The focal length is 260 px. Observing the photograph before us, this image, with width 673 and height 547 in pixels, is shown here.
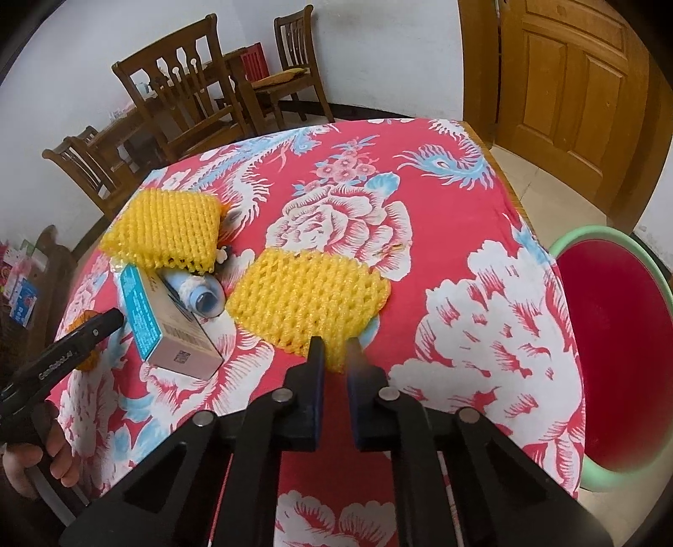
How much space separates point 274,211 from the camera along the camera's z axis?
0.710ft

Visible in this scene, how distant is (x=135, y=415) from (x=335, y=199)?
0.24 metres

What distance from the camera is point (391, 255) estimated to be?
0.16 metres

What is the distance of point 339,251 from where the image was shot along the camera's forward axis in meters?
0.17

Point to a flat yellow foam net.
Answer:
(307, 295)

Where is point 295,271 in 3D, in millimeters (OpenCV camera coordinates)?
(-24, -5, 157)

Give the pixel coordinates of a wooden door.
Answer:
[560, 93]

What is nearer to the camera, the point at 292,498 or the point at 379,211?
the point at 292,498

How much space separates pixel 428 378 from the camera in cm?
11.6

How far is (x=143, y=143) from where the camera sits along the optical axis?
1.43m

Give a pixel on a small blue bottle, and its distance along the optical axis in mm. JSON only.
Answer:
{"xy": [206, 295], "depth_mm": 152}

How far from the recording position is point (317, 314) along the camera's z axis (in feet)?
0.46

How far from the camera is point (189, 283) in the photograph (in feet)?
0.50

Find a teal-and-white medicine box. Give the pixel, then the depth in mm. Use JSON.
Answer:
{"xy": [168, 324], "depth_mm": 116}

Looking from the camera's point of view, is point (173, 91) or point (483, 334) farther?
point (173, 91)

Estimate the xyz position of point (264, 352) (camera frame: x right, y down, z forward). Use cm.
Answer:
(-4.1, 4.3, 14.2)

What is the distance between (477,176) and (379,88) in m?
1.45

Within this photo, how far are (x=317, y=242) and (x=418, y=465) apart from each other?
0.512 ft

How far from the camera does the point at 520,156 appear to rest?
1047 mm

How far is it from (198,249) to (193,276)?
0.02m
